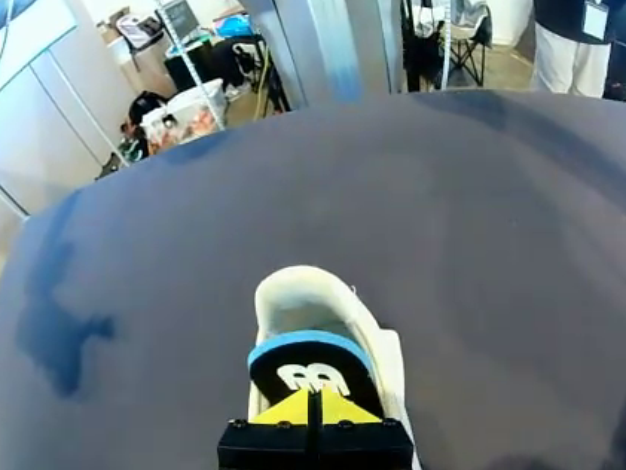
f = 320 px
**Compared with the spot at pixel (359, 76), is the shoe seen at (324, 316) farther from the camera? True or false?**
false

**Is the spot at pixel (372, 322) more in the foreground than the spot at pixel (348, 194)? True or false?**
true

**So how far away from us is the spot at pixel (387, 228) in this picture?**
0.295 m

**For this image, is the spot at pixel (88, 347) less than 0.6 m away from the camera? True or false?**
true

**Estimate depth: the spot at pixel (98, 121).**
2.050 m

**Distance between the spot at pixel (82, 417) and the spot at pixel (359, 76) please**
0.825 m

